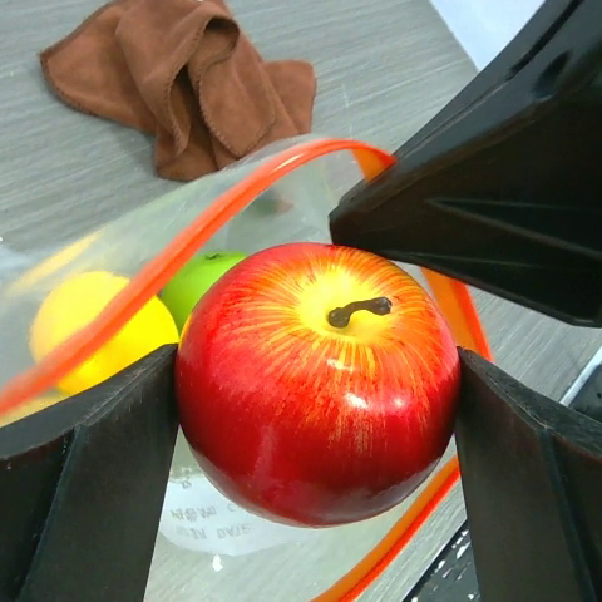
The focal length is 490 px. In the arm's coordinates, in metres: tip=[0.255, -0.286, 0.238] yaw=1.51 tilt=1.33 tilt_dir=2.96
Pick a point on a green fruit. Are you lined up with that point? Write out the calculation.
Green fruit: at (182, 294)
Spot straight below the gripper: (313, 359)
Offset right in the image ≈ -0.017 m
Offset up in the image ≈ 0.087 m
Image right, in the arm's axes = (cos(yaw), sin(yaw)) = (cos(1.51), sin(1.51)) = (0.061, 0.998)
Image up, in the arm's axes = (-sin(yaw), cos(yaw)) = (-0.998, 0.061)
Move = offset right × image right + offset up × image up = -0.017 × (0.061, 0.998) + 0.087 × (-0.998, 0.061) = (-0.088, -0.012) m
Target = tip + move = (0.255, -0.286) + (-0.088, -0.012) = (0.167, -0.298) m
Distance to move = √((-0.088)² + (-0.012)²) = 0.089 m
Lined up (within 0.02 m)? 0.089 ≥ 0.02, so no
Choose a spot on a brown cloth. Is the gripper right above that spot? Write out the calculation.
Brown cloth: at (171, 69)
Spot straight below the gripper: (313, 359)
Offset right in the image ≈ -0.050 m
Offset up in the image ≈ 0.243 m
Image right, in the arm's axes = (cos(yaw), sin(yaw)) = (cos(1.51), sin(1.51)) = (0.061, 0.998)
Image up, in the arm's axes = (-sin(yaw), cos(yaw)) = (-0.998, 0.061)
Move = offset right × image right + offset up × image up = -0.050 × (0.061, 0.998) + 0.243 × (-0.998, 0.061) = (-0.246, -0.035) m
Target = tip + move = (0.255, -0.286) + (-0.246, -0.035) = (0.009, -0.321) m
Distance to move = √((-0.246)² + (-0.035)²) = 0.248 m
Lined up (within 0.02 m)? 0.248 ≥ 0.02, so no
